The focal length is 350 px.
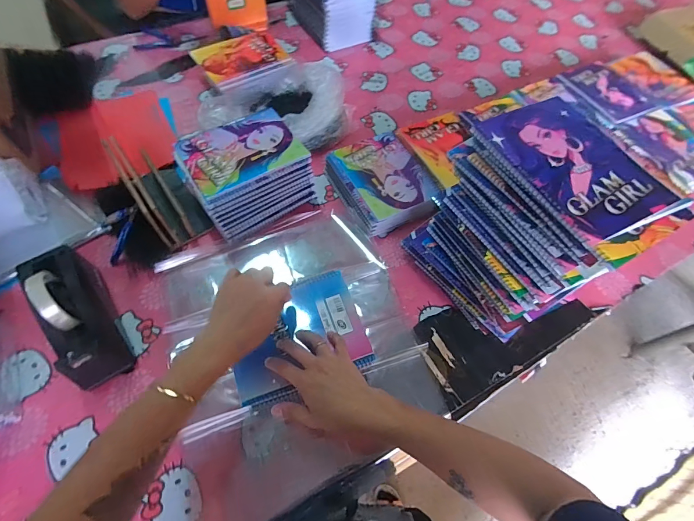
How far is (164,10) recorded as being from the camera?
1079 mm

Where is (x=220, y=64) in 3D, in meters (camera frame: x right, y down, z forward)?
(-0.304, -0.470, 0.845)

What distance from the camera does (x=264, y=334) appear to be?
411 millimetres

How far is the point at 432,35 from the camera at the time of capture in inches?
42.15

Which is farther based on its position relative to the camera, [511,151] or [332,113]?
[332,113]

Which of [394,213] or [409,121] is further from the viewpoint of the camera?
[409,121]

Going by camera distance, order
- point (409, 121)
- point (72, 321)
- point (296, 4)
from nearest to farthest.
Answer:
point (72, 321)
point (409, 121)
point (296, 4)

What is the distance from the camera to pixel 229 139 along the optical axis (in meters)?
0.643

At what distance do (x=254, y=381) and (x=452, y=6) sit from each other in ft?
4.326

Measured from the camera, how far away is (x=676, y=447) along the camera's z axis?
4.541 feet

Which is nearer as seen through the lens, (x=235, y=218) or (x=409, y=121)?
(x=235, y=218)

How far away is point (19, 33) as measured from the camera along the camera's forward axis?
21.93 inches

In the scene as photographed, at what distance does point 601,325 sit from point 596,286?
3.939 ft

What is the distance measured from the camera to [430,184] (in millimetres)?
709

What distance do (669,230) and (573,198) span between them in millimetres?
113

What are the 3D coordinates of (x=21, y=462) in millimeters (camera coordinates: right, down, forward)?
(-448, 278, 485)

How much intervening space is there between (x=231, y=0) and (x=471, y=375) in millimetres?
1126

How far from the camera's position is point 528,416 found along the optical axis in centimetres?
141.9

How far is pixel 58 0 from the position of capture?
1.825 metres

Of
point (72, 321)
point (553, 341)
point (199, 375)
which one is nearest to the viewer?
point (199, 375)

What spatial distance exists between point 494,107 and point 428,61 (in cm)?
29.7

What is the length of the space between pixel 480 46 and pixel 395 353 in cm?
100.1

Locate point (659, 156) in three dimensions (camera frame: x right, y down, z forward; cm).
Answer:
(71.2, -23.7, 80.0)
